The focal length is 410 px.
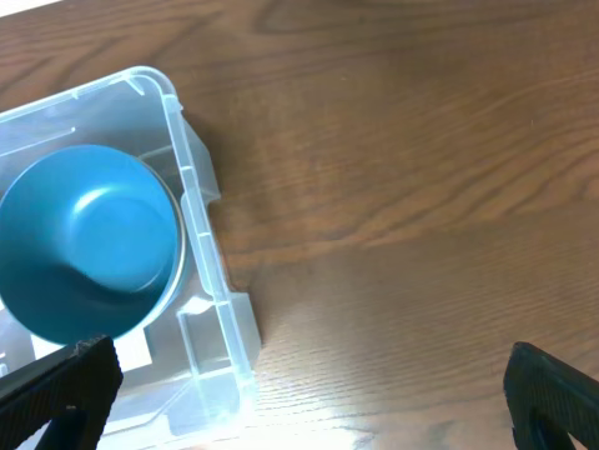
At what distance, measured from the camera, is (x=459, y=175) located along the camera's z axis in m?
0.404

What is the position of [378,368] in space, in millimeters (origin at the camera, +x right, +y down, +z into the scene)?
(78, 141, 398)

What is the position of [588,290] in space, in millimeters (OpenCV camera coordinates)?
(278, 63, 382)

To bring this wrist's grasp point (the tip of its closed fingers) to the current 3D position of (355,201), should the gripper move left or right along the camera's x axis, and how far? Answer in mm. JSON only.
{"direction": "right", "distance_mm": 56}

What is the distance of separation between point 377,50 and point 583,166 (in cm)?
23.7

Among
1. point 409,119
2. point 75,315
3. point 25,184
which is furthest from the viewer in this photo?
point 409,119

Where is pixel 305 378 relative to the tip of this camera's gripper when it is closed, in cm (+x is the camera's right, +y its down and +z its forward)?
(0.5, 11.9, 31.1)

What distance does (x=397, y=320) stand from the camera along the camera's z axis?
1.312ft

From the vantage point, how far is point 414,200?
407 millimetres

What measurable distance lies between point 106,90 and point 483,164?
13.72 inches

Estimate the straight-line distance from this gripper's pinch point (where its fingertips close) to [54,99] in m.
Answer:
0.313

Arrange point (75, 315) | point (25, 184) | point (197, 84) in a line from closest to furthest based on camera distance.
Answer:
point (25, 184)
point (75, 315)
point (197, 84)

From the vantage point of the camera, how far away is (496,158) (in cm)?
40.1

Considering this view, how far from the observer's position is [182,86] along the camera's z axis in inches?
17.48

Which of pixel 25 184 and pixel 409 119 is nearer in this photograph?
pixel 25 184

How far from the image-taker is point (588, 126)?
0.393 meters

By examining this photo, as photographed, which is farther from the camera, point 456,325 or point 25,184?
point 456,325

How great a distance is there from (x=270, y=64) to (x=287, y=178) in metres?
0.126

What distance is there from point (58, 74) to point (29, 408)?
0.495 metres

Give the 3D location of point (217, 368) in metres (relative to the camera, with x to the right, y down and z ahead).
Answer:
(-0.083, 0.145, 0.412)

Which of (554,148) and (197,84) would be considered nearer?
(554,148)

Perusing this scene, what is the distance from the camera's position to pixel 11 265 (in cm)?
34.7

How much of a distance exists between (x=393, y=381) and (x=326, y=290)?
0.362ft

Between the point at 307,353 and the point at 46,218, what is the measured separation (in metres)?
0.277

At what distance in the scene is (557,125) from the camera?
39.7 centimetres

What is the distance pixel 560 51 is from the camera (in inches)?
15.82

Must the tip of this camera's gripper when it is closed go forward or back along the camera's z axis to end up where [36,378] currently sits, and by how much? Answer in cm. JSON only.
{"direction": "back", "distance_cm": 1.9}
